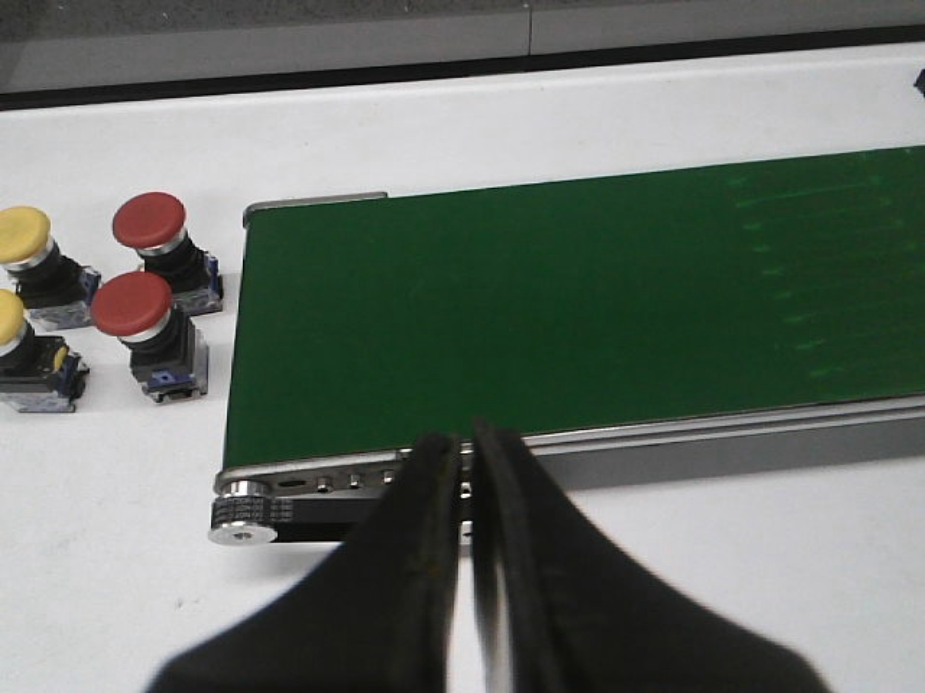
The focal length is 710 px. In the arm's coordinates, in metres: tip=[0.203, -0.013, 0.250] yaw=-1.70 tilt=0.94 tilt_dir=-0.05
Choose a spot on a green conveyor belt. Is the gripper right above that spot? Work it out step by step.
Green conveyor belt: pixel (737, 288)
Spot straight below the gripper: (496, 690)
Error right in the picture: about 0.121 m
Error up in the picture: about 0.169 m
Picture right, in the arm's axes = (cos(yaw), sin(yaw)) = (cos(-1.70), sin(-1.70)) = (-0.129, -0.992)
Picture up, in the arm's axes = (-sin(yaw), cos(yaw)) = (0.992, -0.129)
Move = error right * picture right + error up * picture up = 0.121 * (-0.129, -0.992) + 0.169 * (0.992, -0.129) = (0.152, -0.142) m
Target = tip + move = (0.203, -0.013) + (0.152, -0.142) = (0.355, -0.155) m
Length of the move = sqrt(0.152^2 + (-0.142)^2) = 0.208 m
Lined up (within 0.02 m)? 0.208 >= 0.02, so no
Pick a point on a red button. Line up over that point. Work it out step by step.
Red button: pixel (149, 220)
Spot straight below the gripper: (496, 690)
Error right in the picture: about -0.179 m
Error up in the picture: about 0.213 m
Picture right, in the arm's axes = (cos(yaw), sin(yaw)) = (cos(-1.70), sin(-1.70)) = (-0.129, -0.992)
Picture up, in the arm's axes = (-sin(yaw), cos(yaw)) = (0.992, -0.129)
Move = error right * picture right + error up * picture up = -0.179 * (-0.129, -0.992) + 0.213 * (0.992, -0.129) = (0.234, 0.150) m
Target = tip + move = (0.203, -0.013) + (0.234, 0.150) = (0.437, 0.137) m
Length of the move = sqrt(0.234^2 + 0.150^2) = 0.278 m
Already lined up (within 0.02 m)? 0.278 >= 0.02, so no
